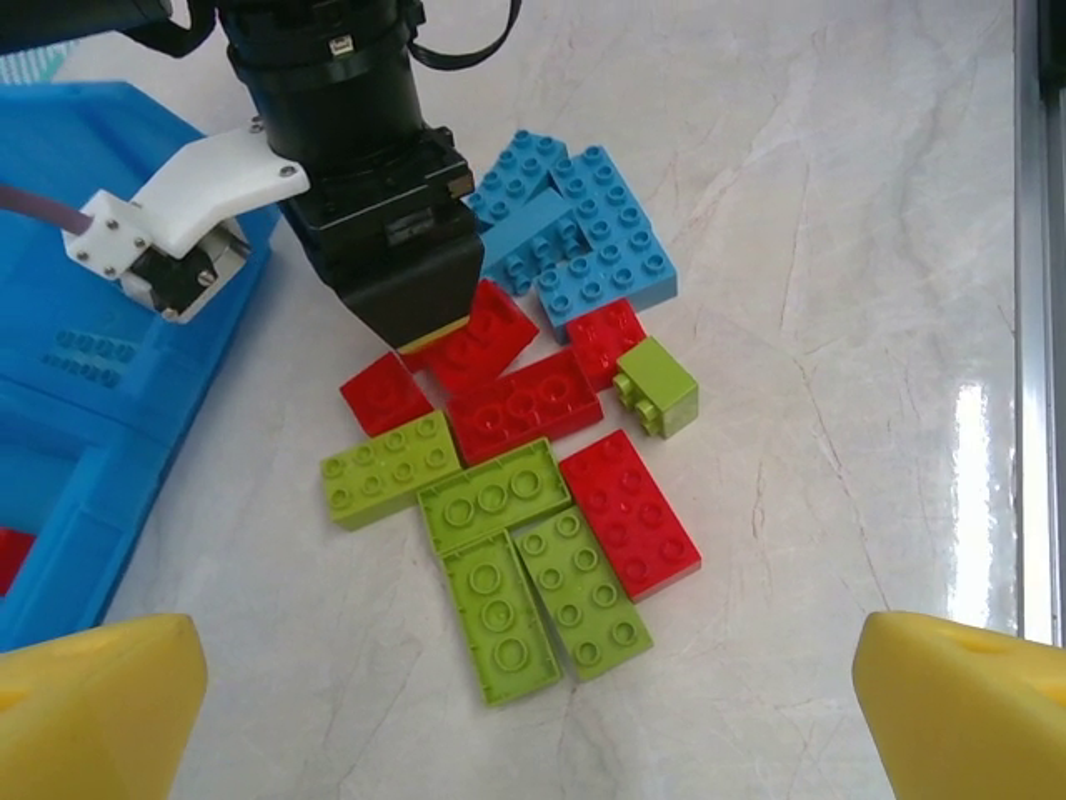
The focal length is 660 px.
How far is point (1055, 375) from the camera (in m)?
0.266
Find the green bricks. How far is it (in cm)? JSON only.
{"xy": [538, 574], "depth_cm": 27.1}
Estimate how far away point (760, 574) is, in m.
0.259
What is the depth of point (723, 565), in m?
0.264
